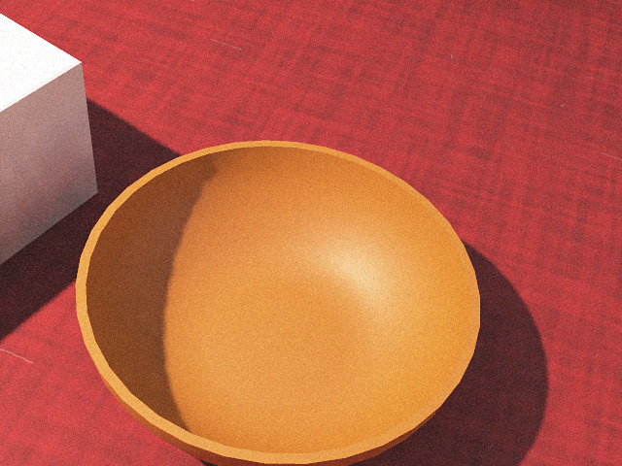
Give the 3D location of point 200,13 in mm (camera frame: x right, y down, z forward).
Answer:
(-54, -109, 421)

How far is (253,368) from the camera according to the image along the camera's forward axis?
286mm

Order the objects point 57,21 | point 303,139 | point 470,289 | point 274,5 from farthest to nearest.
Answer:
1. point 274,5
2. point 57,21
3. point 303,139
4. point 470,289

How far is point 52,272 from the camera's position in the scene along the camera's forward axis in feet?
1.012

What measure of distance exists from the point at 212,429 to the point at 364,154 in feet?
0.488

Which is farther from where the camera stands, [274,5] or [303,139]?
[274,5]

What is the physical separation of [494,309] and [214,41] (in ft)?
0.618

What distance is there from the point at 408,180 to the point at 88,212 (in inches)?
5.14

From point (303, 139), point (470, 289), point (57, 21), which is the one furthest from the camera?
point (57, 21)

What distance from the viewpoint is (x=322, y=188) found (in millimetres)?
314

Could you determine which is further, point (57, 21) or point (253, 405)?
point (57, 21)

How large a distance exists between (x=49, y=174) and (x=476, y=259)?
0.163 m

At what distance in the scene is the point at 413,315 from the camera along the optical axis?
0.965 ft

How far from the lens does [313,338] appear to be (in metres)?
0.296

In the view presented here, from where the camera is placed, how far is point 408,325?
293mm

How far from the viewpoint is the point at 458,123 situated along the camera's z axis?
385 mm

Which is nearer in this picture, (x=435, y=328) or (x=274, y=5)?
(x=435, y=328)

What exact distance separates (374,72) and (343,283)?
0.438 feet

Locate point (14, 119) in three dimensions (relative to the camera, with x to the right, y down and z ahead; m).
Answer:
(-0.095, -0.036, 0.275)

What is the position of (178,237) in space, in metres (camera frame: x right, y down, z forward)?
(-0.047, 0.002, 0.304)

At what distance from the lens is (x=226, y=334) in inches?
11.55

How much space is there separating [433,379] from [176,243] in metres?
0.103

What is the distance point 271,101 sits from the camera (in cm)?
38.3
